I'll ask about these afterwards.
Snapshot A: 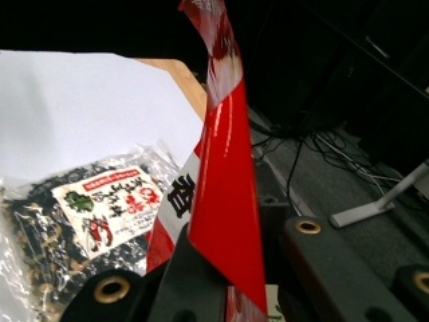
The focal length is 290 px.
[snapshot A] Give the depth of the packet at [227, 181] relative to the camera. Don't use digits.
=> Six centimetres
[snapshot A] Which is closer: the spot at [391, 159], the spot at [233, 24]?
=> The spot at [233, 24]
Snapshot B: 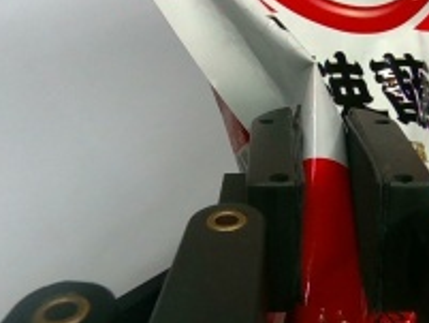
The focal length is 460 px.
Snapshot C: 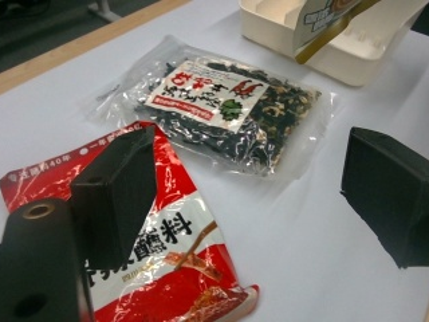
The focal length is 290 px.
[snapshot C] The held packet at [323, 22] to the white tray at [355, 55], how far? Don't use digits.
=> Eleven centimetres
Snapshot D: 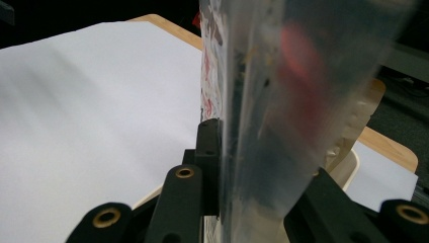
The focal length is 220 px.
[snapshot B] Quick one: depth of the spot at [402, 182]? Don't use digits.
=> Eight centimetres
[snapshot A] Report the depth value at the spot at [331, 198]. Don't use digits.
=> One hundred sixty centimetres
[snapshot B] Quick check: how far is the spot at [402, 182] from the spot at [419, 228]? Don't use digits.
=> One centimetre
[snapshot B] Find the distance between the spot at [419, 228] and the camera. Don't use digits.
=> Eight centimetres
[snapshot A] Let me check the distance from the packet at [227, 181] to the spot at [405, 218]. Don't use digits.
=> Two hundred centimetres
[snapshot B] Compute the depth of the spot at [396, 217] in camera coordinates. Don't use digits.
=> Eight centimetres
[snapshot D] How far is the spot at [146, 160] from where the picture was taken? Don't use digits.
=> Thirty-three centimetres
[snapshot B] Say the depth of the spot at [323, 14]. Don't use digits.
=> Fourteen centimetres
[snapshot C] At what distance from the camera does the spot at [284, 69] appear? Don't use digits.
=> Forty-two centimetres
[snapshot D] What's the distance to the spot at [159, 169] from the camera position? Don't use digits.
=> Thirty-two centimetres
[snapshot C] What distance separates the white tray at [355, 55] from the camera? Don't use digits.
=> Thirty-five centimetres
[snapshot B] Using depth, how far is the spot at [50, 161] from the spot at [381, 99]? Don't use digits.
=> Fourteen centimetres
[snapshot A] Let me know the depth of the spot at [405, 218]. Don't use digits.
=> One hundred sixty-nine centimetres
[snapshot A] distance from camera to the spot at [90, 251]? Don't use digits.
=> Thirty-one centimetres
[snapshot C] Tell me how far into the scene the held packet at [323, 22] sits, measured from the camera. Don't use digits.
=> Twenty-seven centimetres
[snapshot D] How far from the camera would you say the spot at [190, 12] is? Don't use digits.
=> One hundred fifty-seven centimetres
